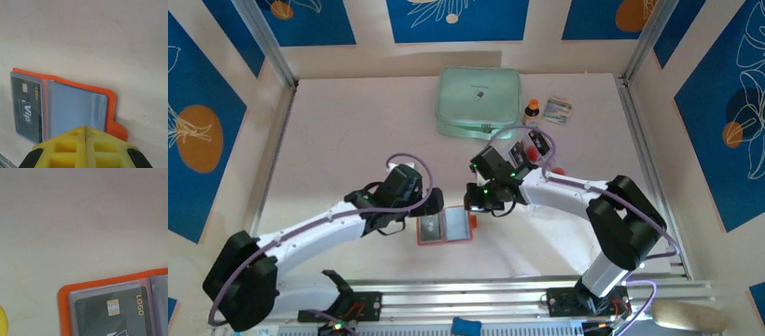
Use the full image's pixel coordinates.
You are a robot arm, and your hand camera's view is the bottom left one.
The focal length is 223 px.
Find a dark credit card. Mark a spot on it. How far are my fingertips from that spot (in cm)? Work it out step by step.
Where the fingertips would meet: pixel (116, 316), depth ≈ 9.4 cm
Dark credit card: pixel (113, 330), depth ≈ 16.0 cm
Forward = object depth - fingertip depth = 16.0 - 9.4 = 6.6 cm
Right of the fingertips ≈ -0.2 cm
Down from the fingertips ≈ 3.5 cm
Distance = sqrt(forward^2 + right^2 + down^2) = sqrt(6.6^2 + (-0.2)^2 + 3.5^2) = 7.5 cm
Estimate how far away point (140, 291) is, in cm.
17.0
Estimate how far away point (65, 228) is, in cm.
16.2
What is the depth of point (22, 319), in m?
0.149
